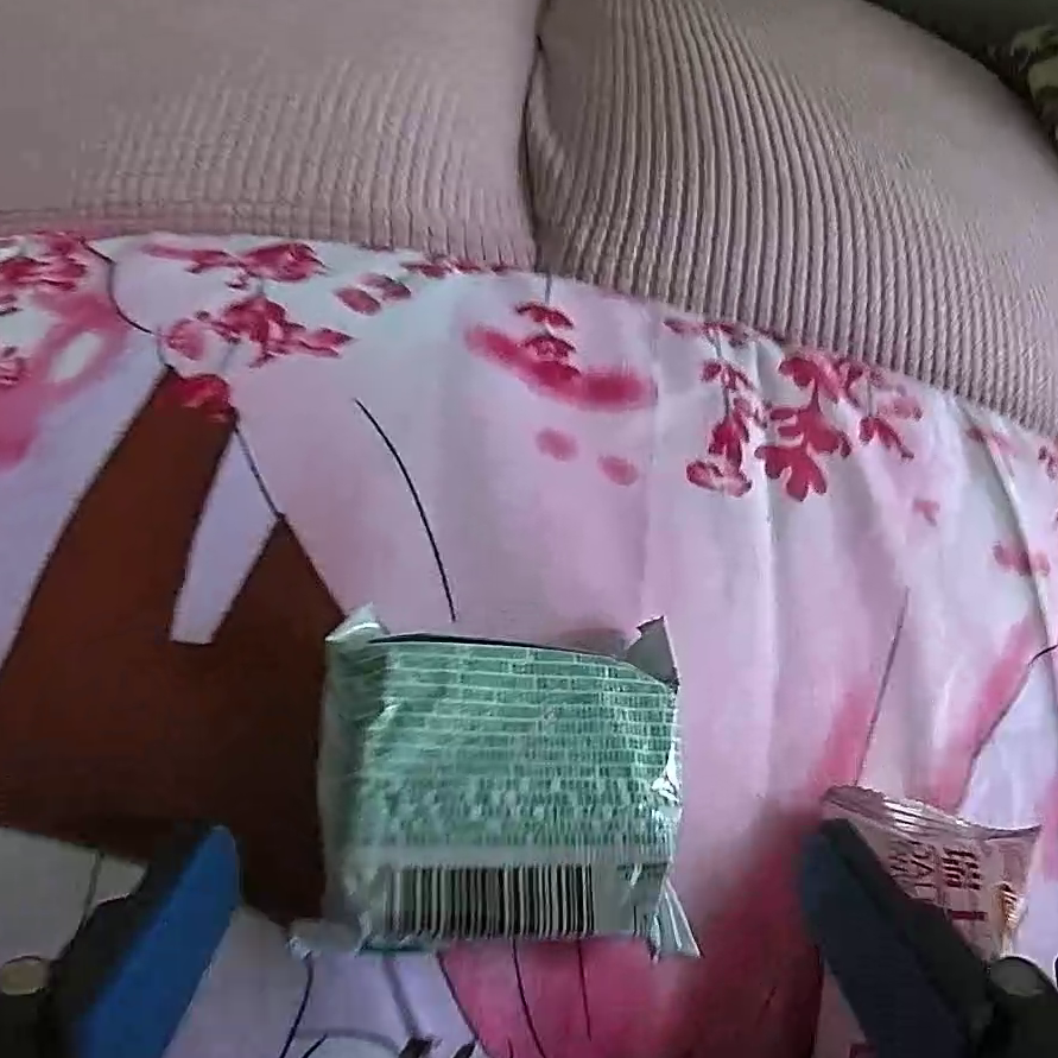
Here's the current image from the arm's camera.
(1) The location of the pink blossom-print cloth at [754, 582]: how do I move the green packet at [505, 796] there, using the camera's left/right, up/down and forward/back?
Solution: Right 62 mm, then up 38 mm, then forward 59 mm
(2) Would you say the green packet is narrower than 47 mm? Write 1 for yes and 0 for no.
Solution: 0
